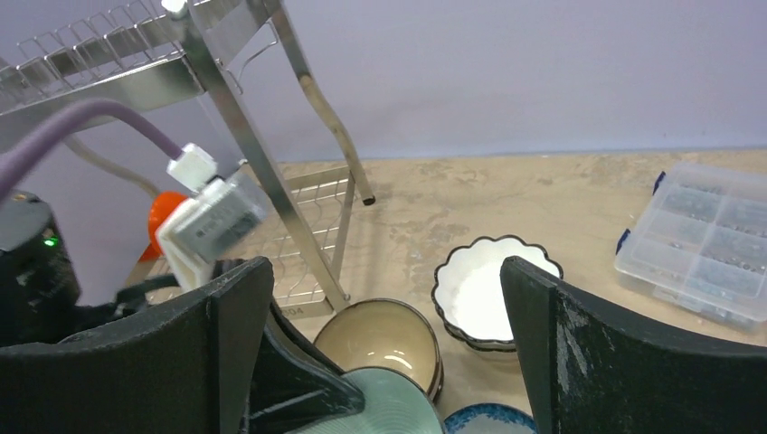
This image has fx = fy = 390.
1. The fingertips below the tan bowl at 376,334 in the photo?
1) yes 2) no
2) no
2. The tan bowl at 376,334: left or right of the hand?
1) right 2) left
2) left
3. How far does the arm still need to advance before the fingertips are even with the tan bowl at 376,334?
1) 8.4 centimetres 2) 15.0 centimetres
1) 8.4 centimetres
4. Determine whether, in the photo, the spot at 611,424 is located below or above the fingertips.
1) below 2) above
1) below
